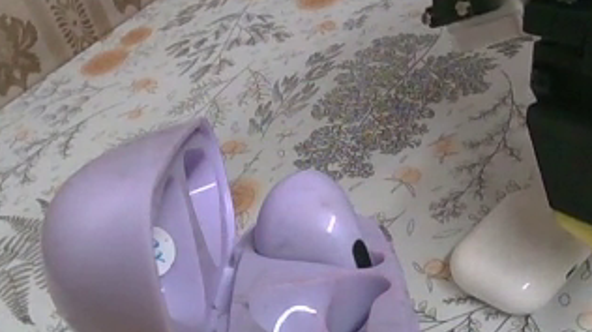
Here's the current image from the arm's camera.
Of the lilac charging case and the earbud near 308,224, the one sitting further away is the earbud.
